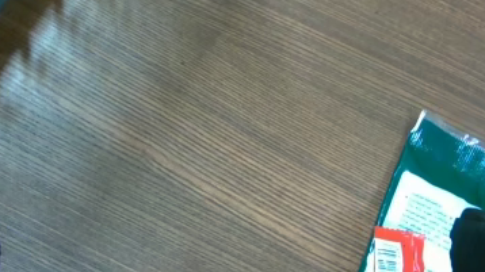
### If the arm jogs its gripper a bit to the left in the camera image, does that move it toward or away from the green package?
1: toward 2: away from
2: away from

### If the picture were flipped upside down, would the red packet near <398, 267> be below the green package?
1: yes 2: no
2: no

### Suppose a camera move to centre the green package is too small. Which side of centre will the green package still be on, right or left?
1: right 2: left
1: right

